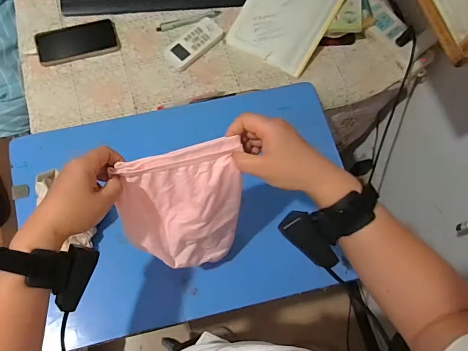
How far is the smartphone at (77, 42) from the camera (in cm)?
74.4
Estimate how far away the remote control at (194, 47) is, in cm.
75.0
